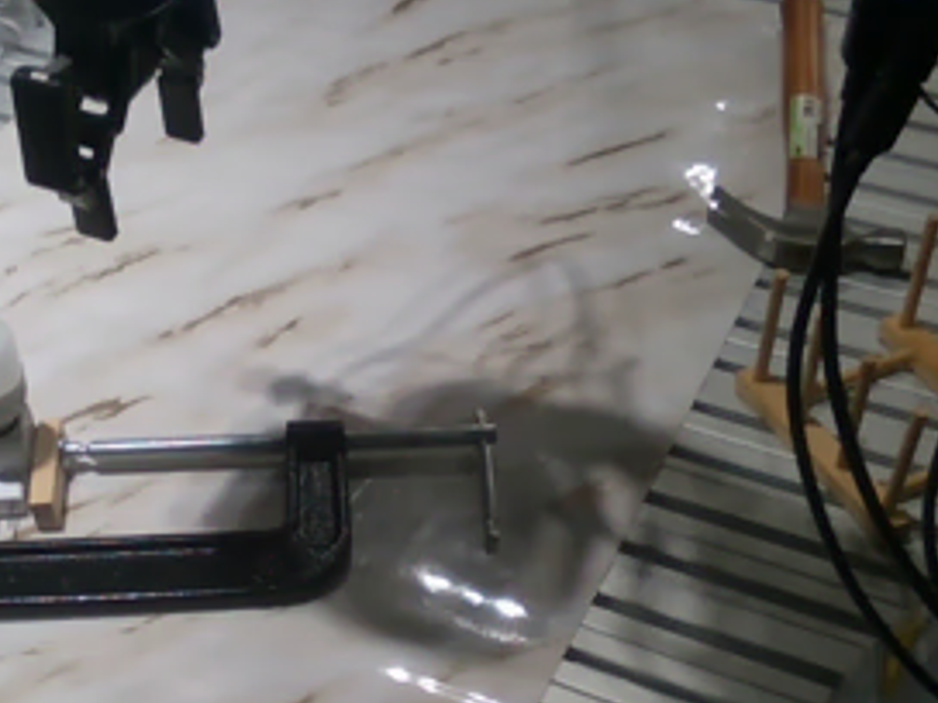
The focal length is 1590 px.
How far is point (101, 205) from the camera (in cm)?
78.4
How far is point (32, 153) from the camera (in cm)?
74.7
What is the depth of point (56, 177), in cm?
75.1
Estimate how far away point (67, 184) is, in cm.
74.7
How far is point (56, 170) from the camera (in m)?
0.752
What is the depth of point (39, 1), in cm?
72.6
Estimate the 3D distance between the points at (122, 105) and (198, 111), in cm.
8.7
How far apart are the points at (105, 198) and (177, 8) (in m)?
0.118
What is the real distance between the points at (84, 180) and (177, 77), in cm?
9.9
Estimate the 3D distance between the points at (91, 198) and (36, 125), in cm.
5.5
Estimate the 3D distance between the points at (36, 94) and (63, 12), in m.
0.039
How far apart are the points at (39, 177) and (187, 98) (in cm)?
11.8
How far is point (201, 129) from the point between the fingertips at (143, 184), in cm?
4.7
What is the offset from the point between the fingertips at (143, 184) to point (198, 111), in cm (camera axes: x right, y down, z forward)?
2.8, -4.0, 0.7
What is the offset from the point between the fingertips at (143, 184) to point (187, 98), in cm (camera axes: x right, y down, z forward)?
2.3, -4.6, 0.2
